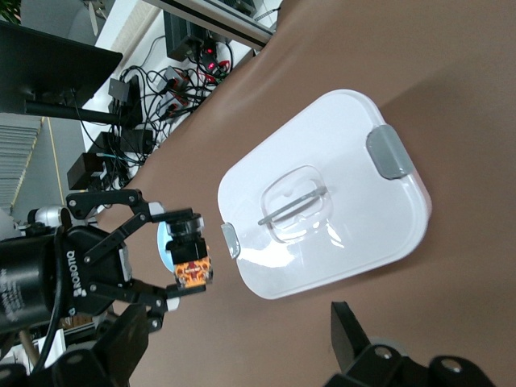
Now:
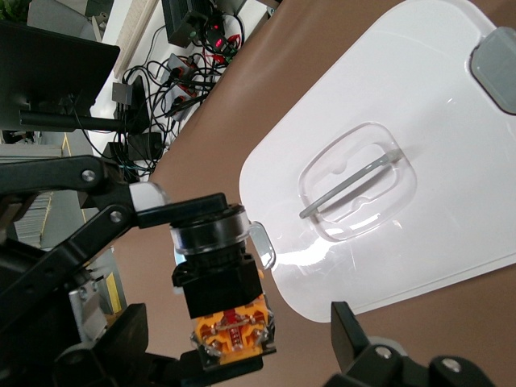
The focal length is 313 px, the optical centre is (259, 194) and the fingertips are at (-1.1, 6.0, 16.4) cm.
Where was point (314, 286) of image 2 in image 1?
[265, 273]
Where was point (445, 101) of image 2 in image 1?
[352, 162]
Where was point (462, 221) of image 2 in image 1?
[355, 238]
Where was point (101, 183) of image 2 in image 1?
[136, 202]
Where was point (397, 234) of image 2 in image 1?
[319, 243]
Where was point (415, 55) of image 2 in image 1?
[338, 128]
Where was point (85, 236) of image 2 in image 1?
[128, 225]
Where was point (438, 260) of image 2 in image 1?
[340, 261]
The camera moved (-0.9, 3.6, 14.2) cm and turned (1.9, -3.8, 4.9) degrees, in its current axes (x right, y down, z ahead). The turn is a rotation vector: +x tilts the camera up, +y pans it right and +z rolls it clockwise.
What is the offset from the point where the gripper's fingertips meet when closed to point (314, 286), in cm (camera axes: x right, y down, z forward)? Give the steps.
In image 1: (265, 273)
Lens distortion: small
With the camera's turn undone = (265, 273) rotated by (-1.9, 3.8, -4.9) degrees = (293, 283)
Disparity in x = 293 - 314 = -21 px
Pixels from centre = 293 - 259 = 34 px
Depth = (focal length * move right - pixels from centre * move ahead) / disparity = (313 * (-0.9) - 34 * 14.2) / (-21) = (-281.7 - 482.8) / (-21) = -764.5 / (-21) = 36.4 cm
Right of the camera = (x - centre x) * depth / focal length = (314 - 259) * 36.4 / 313 = 6.4 cm
Down from the camera = (y - centre y) * depth / focal length = (286 - 194) * 36.4 / 313 = 10.7 cm
From the fingertips = (right, down, depth) - fingertips = (6.4, 10.7, 36.4) - (-1.1, 6.0, 16.4) = (7.5, 4.7, 20.0) cm
Between the fingers? no
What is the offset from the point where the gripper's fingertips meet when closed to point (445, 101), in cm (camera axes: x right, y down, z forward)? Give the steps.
In image 1: (352, 162)
Lens distortion: small
With the camera's turn undone = (352, 162) rotated by (-1.9, 3.8, -4.9) degrees = (372, 163)
Disparity in x = 372 - 445 = -73 px
Pixels from centre = 372 - 259 = 113 px
Depth = (focal length * move right - pixels from centre * move ahead) / disparity = (313 * (-0.9) - 113 * 14.2) / (-73) = (-281.7 - 1604.6) / (-73) = -1886.3 / (-73) = 25.8 cm
Right of the camera ~ 15.5 cm
Down from the camera ~ -7.8 cm
From the fingertips = (right, down, depth) - fingertips = (15.5, -7.8, 25.8) - (-1.1, 6.0, 16.4) = (16.6, -13.8, 9.4) cm
Between the fingers? no
